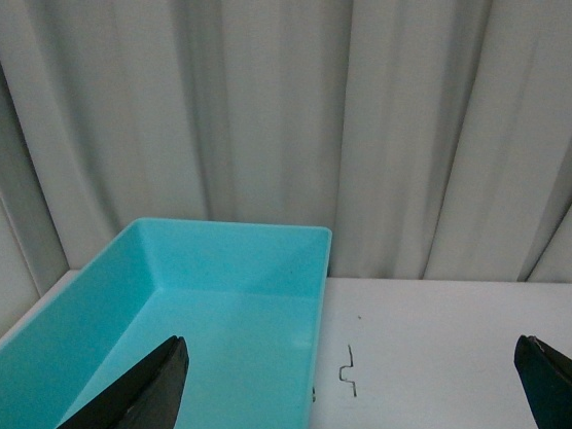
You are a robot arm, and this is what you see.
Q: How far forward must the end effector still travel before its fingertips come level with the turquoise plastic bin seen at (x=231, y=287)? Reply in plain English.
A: About 36.2 centimetres.
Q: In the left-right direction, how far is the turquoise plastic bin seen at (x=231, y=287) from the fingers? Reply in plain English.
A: My estimate is 10.7 centimetres to the left.
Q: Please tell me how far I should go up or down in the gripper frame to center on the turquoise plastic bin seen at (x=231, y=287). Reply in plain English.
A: Move the gripper 23.6 centimetres down.
